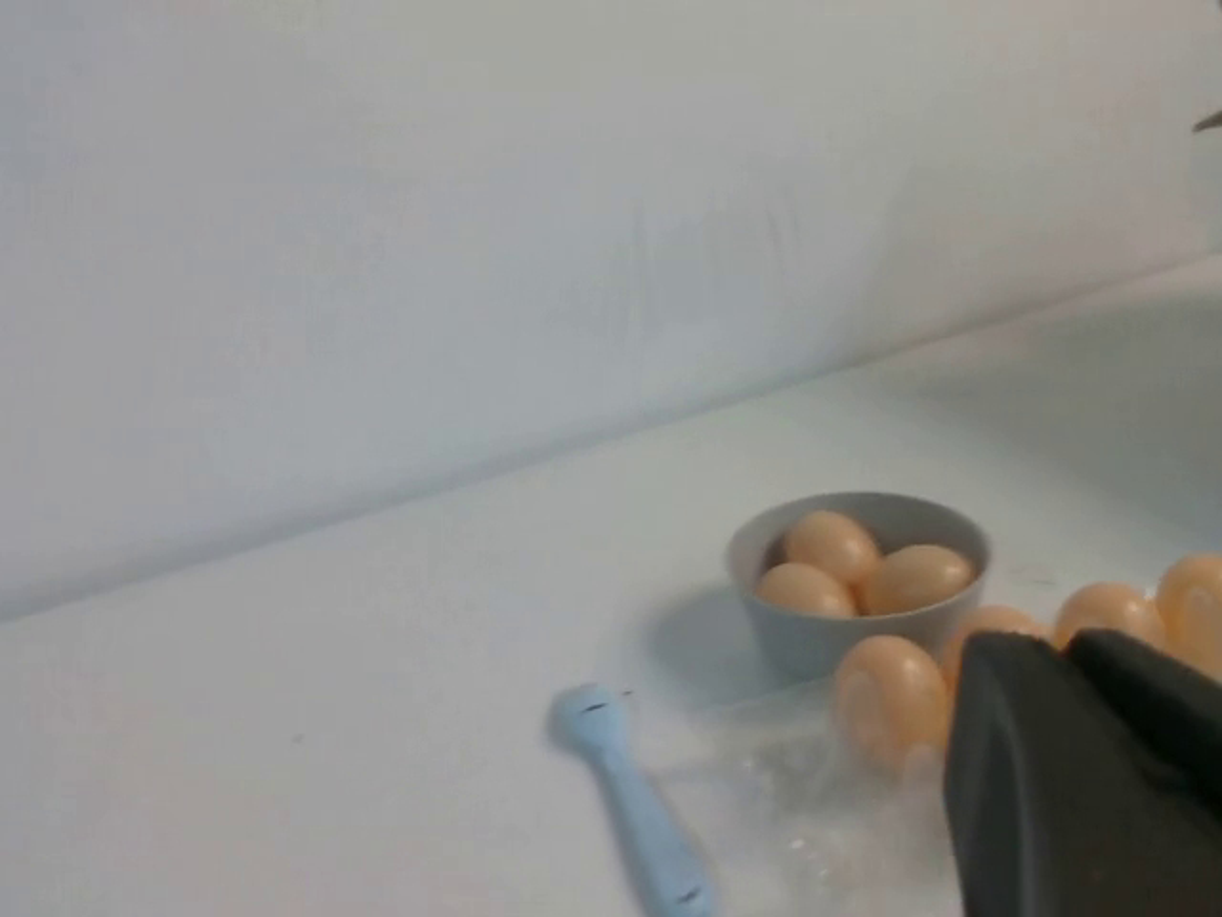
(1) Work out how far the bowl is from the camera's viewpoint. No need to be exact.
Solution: 0.52 metres
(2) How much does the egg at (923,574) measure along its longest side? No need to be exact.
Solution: 0.05 metres
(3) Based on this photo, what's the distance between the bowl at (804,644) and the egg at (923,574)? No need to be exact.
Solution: 0.06 metres
